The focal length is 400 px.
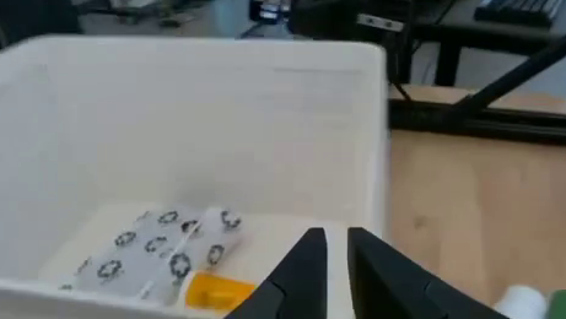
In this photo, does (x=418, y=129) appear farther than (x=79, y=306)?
Yes

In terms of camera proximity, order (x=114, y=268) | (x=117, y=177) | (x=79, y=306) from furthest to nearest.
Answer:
1. (x=117, y=177)
2. (x=114, y=268)
3. (x=79, y=306)

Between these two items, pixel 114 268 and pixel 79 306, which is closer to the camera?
pixel 79 306

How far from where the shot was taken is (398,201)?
0.514 meters

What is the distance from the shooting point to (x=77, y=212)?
496 mm

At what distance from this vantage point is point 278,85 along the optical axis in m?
0.400

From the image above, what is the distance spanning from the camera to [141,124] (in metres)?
0.465

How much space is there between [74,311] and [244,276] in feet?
0.822

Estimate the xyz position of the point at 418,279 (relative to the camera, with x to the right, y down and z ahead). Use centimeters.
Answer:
(2.5, 2.2, 7.3)

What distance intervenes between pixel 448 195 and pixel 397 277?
48.4 centimetres

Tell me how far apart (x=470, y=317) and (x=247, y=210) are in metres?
0.439

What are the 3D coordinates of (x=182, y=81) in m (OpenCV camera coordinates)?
(-0.106, -0.082, 0.426)

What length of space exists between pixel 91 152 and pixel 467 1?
3.072 ft

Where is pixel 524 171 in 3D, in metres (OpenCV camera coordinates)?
(0.339, 0.016, 0.542)

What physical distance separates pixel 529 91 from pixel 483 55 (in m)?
0.262

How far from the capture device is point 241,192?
47.8cm

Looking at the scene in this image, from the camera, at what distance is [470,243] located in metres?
0.443

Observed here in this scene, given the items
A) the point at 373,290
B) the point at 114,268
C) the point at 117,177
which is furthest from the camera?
the point at 117,177

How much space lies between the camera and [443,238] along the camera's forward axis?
0.454 meters

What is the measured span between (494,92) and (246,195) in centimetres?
40.9

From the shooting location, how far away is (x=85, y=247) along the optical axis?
47.0 centimetres

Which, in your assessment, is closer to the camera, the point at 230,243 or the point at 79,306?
the point at 79,306

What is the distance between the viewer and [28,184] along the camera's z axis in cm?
43.8
